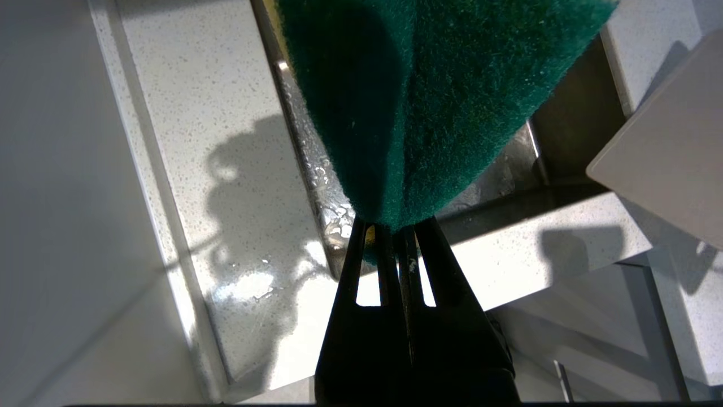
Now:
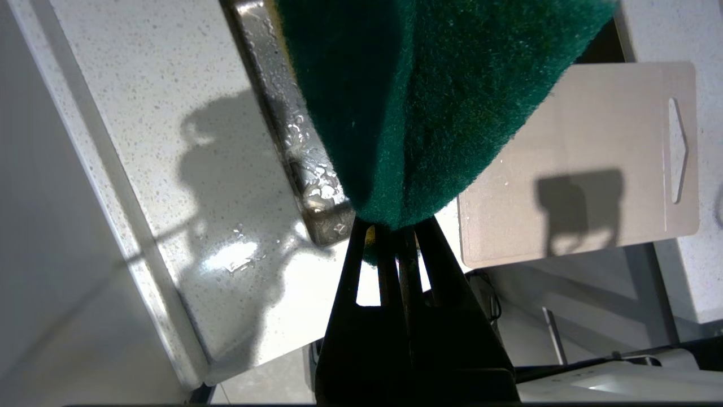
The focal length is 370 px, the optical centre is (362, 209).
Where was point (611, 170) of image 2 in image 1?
[612, 227]
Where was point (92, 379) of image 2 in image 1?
[137, 381]
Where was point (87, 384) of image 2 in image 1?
[132, 385]
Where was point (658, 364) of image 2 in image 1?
out of view
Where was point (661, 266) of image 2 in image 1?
[669, 323]
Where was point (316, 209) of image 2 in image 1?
[336, 246]
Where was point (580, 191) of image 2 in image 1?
[582, 242]
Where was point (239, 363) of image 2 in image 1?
[256, 385]
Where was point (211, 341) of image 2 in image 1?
[233, 362]
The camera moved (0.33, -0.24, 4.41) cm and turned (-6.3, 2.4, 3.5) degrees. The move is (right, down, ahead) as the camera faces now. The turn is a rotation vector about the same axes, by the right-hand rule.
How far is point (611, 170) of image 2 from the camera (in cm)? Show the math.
In image 1: (612, 227)
Lens distortion: small
With the camera's turn undone = (612, 227) rotated by (6.3, -2.4, -3.5) degrees = (590, 172)
Disparity in x = 590 - 611 = -21 px
Pixels from centre = 590 - 362 = 228 px
Depth = (focal length · move right - pixels from centre · move ahead) / disparity = (370 · 0.33 - 228 · 4.41) / (-21) = (122.1 - 1005.48) / (-21) = -883.38 / (-21) = 42.1 cm
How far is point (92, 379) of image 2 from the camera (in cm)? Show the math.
In image 1: (137, 381)
Lens distortion: small
With the camera's turn undone = (137, 381) rotated by (6.3, -2.4, -3.5) degrees = (136, 351)
Disparity in x = 136 - 92 = 44 px
Pixels from centre = 136 - 362 = -226 px
Depth = (focal length · move right - pixels from centre · move ahead) / disparity = (370 · 0.33 - (-226) · 4.41) / 44 = (122.1 - (-996.66)) / 44 = 1118.76 / 44 = 25.4 cm
